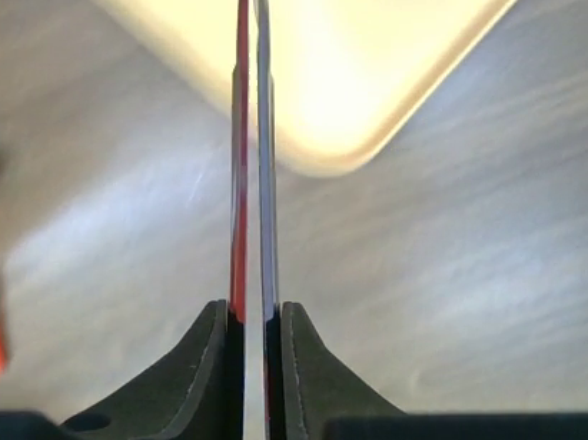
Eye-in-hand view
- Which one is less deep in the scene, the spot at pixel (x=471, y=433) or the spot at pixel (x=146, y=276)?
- the spot at pixel (x=471, y=433)
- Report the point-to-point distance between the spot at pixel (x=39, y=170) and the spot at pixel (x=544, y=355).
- ~287mm
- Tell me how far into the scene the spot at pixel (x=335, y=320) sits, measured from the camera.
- ~300mm
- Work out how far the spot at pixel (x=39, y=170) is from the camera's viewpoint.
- ~305mm
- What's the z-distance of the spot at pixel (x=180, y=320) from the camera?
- ~309mm
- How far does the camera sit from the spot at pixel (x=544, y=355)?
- ~290mm
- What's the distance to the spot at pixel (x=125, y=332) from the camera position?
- ~314mm
